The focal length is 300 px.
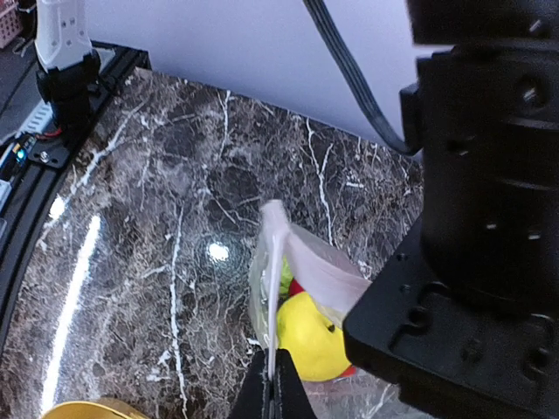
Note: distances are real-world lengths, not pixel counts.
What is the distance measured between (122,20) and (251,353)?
630 mm

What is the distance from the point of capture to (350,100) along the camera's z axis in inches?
21.89

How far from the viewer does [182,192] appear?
0.409m

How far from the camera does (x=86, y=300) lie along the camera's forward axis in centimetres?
30.0

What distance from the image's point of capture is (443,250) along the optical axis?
0.212ft

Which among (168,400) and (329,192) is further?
(329,192)

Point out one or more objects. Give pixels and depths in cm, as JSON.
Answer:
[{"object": "lemon", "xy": [307, 336], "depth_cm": 20.6}]

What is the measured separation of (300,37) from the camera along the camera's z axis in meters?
0.465

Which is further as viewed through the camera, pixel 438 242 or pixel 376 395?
pixel 376 395

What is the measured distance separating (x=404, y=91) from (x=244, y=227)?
1.183ft

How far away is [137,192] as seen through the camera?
0.385 meters

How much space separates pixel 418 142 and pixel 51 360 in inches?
15.57

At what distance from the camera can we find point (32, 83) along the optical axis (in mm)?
395

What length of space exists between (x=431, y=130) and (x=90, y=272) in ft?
1.238

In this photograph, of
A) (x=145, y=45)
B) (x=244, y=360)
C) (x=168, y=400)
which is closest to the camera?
(x=168, y=400)

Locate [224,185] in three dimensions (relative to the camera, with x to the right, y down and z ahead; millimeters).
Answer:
(-70, -36, 436)

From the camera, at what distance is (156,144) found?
43.0cm

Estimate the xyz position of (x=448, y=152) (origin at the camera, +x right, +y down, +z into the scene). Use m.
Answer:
(0.035, -0.012, 0.052)
